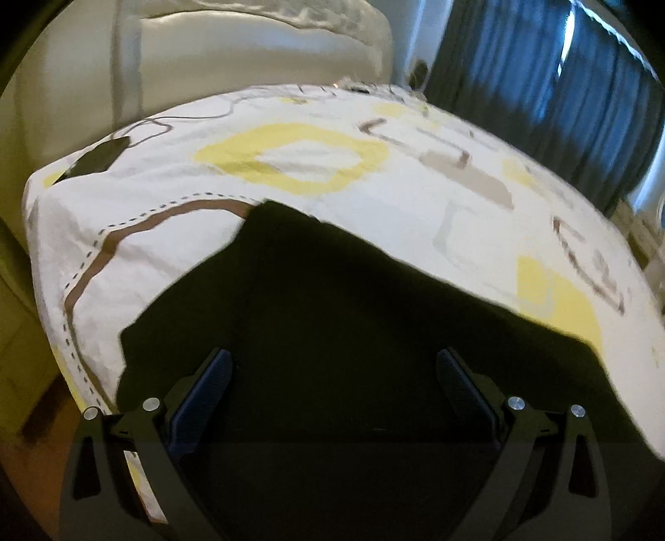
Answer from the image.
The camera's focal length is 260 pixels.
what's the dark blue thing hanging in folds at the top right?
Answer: a curtain
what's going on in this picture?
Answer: a two-fingered gripper is held over a piece of black fabric lying on a bed with a white, yellow and brown patterned cover, with a pale padded headboard and dark curtains behind.
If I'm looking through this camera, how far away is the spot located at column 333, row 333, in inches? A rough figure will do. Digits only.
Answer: 5
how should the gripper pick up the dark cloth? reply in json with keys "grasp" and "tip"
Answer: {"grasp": "pinch a raised fold or an edge between the two fingers", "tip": "lift slowly and avoid catching the sheet underneath"}
